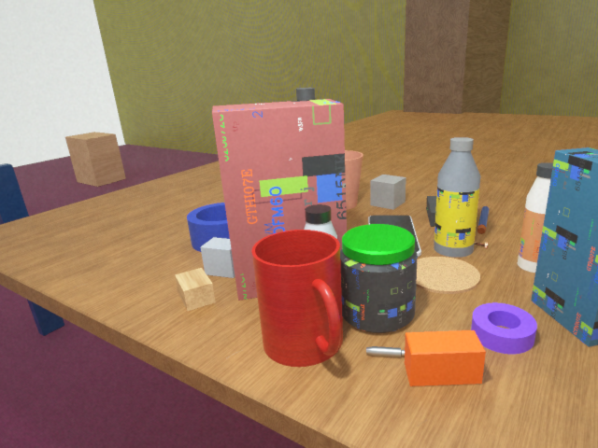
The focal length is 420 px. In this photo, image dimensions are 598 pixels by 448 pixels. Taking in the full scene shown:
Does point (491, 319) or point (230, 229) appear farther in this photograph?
point (230, 229)

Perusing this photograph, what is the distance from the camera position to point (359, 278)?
421 mm

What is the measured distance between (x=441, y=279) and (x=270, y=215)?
23.5cm

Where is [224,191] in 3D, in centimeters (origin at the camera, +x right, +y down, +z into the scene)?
(-8.2, -3.6, 47.5)

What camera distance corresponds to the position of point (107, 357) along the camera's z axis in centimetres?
143.2

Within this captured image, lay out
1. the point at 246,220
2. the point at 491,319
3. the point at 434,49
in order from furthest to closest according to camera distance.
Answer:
the point at 434,49
the point at 246,220
the point at 491,319

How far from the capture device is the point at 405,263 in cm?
41.7

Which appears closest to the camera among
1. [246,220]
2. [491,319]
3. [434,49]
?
[491,319]

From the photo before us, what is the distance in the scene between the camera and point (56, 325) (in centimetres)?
159.8

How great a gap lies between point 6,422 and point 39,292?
88.2 centimetres

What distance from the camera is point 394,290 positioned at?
418 millimetres

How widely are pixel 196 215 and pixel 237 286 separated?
0.215m

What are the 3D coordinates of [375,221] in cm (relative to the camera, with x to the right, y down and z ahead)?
(13.2, -0.4, 71.8)

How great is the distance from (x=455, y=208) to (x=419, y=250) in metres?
0.082

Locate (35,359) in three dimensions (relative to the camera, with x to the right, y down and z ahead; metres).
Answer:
(-0.863, 0.447, 1.452)

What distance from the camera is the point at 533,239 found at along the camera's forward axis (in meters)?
0.522

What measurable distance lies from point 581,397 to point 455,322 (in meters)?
0.136

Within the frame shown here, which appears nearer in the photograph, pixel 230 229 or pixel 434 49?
pixel 230 229

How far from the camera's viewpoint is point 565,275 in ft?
1.357

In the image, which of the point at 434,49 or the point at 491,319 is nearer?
the point at 491,319

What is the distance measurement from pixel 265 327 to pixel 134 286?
25.8cm

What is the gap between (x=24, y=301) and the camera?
5.958 feet

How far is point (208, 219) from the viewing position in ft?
2.381
